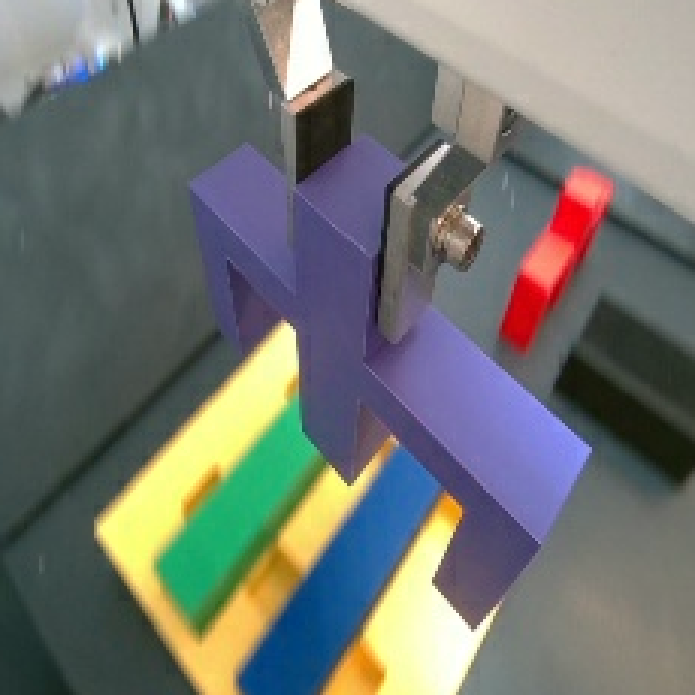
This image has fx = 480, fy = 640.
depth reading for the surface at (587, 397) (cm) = 43.4
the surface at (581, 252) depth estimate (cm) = 51.9
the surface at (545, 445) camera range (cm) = 14.3
